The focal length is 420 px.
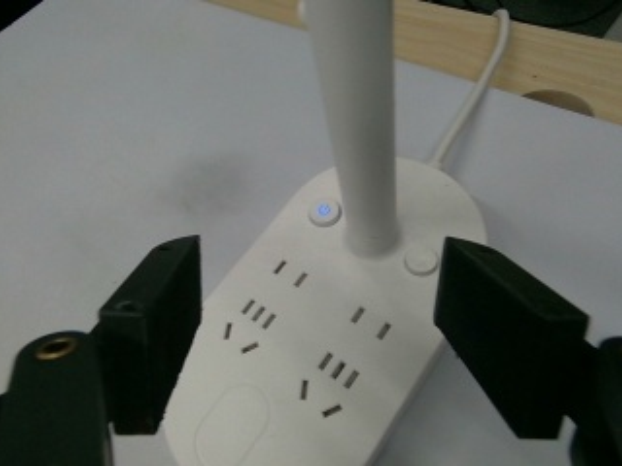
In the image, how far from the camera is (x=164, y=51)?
367mm

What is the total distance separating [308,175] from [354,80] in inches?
5.75

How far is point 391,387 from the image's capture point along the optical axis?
0.540 feet

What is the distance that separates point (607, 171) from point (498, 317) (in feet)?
0.648

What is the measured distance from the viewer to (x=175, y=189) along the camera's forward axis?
0.916 feet

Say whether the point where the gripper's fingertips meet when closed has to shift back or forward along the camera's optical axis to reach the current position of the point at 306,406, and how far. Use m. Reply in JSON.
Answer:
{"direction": "forward", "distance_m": 0.053}

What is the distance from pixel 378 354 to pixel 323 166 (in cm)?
13.3

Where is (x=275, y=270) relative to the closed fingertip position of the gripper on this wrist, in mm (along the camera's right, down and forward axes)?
(-17, 9, 87)

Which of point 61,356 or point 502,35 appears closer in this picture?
point 61,356

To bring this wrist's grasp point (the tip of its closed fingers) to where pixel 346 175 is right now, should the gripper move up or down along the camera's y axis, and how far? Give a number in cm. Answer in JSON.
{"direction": "up", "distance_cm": 2.9}

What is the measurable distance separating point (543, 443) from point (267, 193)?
0.604 ft

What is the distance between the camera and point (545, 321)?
72mm

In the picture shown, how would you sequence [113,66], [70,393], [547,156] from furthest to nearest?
[113,66] → [547,156] → [70,393]

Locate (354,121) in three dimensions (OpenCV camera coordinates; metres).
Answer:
(0.013, -0.034, 0.131)

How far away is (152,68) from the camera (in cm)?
35.8

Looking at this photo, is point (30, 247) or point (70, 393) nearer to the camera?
point (70, 393)

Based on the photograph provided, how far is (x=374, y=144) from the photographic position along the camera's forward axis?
0.139 m

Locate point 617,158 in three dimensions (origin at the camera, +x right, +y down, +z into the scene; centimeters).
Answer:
(16.2, -4.0, 23.7)

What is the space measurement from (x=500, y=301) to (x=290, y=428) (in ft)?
0.361

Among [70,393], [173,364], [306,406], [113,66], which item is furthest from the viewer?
[113,66]

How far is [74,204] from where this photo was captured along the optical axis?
0.290 m

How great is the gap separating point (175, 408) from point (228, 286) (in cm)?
5.8

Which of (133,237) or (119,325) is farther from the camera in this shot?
(133,237)

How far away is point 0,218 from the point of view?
29.7 centimetres

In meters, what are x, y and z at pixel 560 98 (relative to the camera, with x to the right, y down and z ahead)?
(0.167, -0.091, 0.298)

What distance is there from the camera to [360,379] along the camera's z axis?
0.168 metres

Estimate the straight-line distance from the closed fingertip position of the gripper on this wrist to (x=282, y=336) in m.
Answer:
0.079
